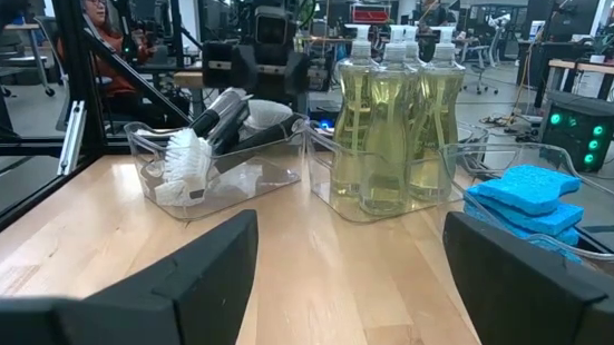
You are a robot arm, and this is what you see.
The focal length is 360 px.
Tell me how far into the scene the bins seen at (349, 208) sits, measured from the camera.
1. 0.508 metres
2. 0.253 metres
1
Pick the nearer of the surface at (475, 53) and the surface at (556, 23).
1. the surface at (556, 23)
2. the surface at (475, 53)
1
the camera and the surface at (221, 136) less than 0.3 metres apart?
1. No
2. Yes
1
